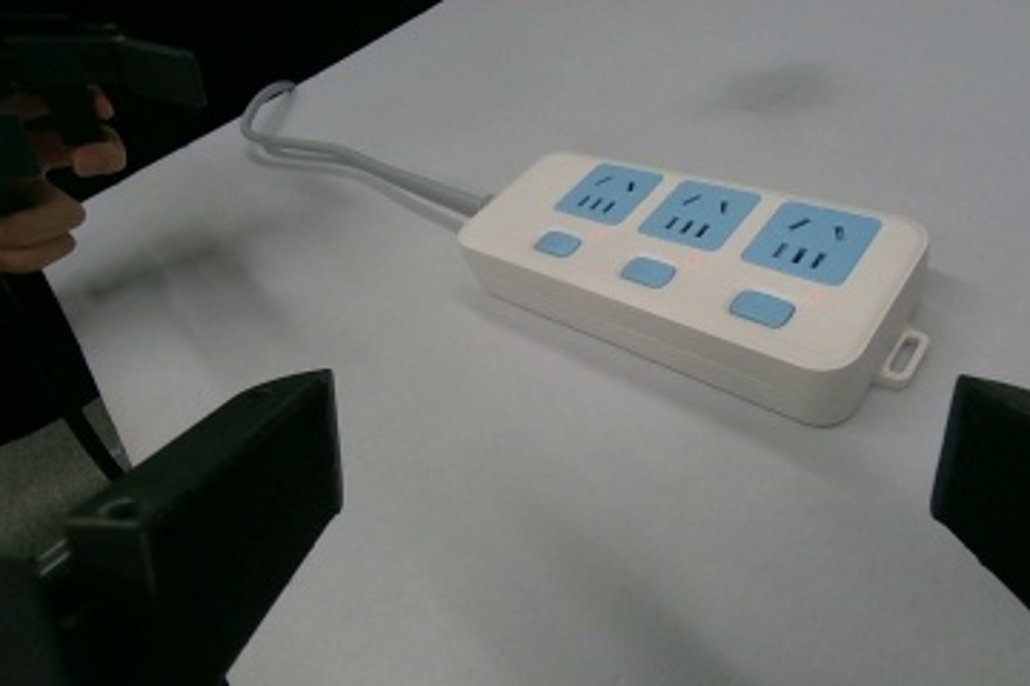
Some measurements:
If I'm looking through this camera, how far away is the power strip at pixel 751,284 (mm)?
196
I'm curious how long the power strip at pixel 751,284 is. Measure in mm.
175
